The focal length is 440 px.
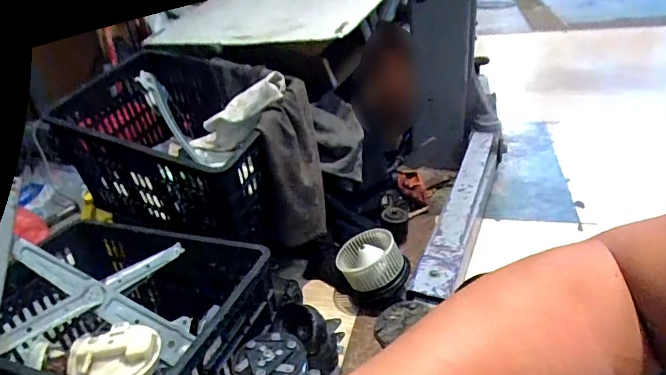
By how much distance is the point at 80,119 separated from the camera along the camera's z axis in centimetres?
102.1

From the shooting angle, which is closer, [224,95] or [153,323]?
[153,323]

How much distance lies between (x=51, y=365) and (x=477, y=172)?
1.120 m

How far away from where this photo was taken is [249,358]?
2.251 ft

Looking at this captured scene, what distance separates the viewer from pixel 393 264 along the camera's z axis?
100.7cm

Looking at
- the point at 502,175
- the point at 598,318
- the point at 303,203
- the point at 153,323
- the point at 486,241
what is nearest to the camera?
the point at 598,318

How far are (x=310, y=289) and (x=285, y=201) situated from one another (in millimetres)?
249

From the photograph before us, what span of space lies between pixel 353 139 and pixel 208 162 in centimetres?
40.1

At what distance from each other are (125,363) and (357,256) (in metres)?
0.558

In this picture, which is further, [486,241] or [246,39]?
[486,241]

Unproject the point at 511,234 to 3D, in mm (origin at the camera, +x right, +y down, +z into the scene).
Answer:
(542, 143, 1349)

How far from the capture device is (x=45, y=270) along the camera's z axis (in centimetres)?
69.0

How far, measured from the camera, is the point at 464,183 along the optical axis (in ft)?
3.967

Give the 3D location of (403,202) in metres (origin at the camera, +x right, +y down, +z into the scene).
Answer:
(0.213, 0.044, 1.341)

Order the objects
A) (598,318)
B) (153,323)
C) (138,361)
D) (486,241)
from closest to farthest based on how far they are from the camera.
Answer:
(598,318) < (138,361) < (153,323) < (486,241)

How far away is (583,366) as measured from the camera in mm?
238

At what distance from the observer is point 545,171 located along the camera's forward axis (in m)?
1.771

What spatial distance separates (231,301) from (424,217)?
788 mm

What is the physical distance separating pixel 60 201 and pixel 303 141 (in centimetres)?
84.8

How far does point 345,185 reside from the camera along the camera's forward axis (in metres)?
1.191

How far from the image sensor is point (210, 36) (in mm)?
1289

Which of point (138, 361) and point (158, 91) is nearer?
point (138, 361)

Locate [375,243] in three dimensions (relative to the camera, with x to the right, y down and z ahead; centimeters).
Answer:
(10.2, 13.3, 105.6)
